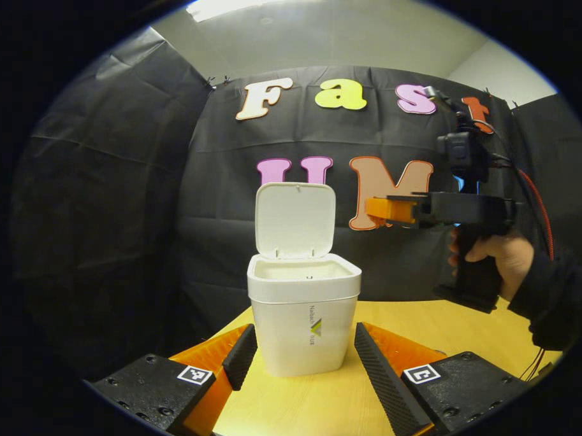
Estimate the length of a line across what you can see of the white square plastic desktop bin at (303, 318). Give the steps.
Actual size ≈ 18.8 cm
Opposite edges: (247, 279), (360, 279)
Size in pixels = 360 − 247 = 113 px
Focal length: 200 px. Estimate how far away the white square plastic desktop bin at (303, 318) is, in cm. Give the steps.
Depth = focal length × actual size ÷ size in pixels = 200 × 18.8 ÷ 113 = 33.3 cm
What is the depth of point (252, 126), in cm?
76.9
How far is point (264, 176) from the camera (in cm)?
77.1
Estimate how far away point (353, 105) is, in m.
0.681
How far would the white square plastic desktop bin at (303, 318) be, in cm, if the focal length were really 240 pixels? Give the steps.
Depth = focal length × actual size ÷ size in pixels = 240 × 18.8 ÷ 113 = 39.9 cm
